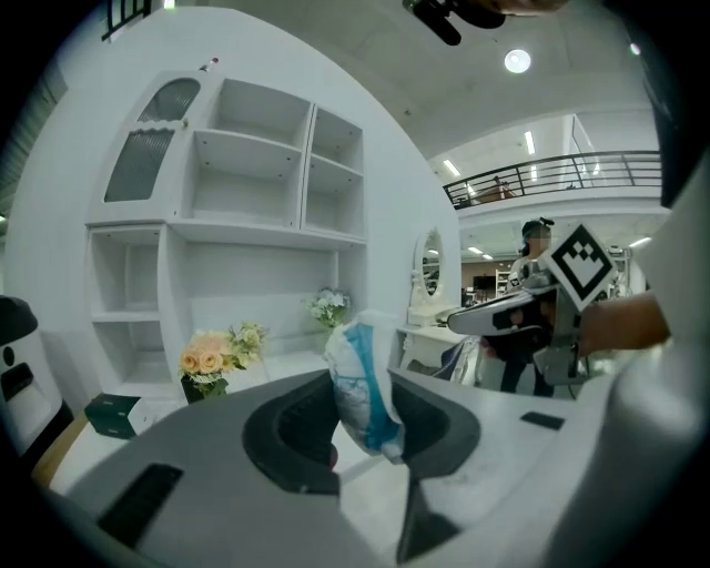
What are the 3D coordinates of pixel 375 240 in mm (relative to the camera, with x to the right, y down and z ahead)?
(120, -295, 1046)

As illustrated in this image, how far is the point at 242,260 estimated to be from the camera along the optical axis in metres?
0.624

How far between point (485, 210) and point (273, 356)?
14.869 feet

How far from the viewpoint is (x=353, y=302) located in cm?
79.4

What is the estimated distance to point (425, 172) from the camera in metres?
1.506

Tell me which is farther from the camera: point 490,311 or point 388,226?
point 388,226

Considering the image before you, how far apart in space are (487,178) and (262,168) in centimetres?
488.7

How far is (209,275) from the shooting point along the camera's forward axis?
0.544m

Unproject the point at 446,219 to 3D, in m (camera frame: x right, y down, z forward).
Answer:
(1.066, -0.797, 1.766)

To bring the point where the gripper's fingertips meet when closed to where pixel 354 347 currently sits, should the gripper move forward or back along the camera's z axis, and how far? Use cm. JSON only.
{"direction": "back", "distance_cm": 2.4}

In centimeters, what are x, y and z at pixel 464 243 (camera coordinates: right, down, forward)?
(351.4, -139.0, 482.1)

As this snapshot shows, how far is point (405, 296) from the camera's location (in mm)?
1270

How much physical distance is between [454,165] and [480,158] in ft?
2.827

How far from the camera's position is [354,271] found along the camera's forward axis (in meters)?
0.780

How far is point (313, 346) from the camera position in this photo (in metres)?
0.806

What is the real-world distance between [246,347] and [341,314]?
0.453 meters

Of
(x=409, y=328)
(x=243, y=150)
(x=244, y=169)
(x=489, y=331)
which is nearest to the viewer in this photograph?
(x=489, y=331)

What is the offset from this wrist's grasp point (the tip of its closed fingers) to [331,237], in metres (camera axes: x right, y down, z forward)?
(-0.104, -0.233, 0.494)

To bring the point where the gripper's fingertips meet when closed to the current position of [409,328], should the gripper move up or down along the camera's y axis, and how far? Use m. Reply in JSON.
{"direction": "down", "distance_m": 0.267}

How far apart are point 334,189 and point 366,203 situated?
0.228m

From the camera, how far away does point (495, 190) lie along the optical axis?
2.927 meters

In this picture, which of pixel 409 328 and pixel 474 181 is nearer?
pixel 409 328

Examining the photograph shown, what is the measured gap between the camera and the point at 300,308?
0.787 m

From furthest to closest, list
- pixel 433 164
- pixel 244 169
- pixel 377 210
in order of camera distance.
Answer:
pixel 433 164, pixel 377 210, pixel 244 169

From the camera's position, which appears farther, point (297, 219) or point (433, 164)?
point (433, 164)

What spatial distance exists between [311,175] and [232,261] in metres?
0.510

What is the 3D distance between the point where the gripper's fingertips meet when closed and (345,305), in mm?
622
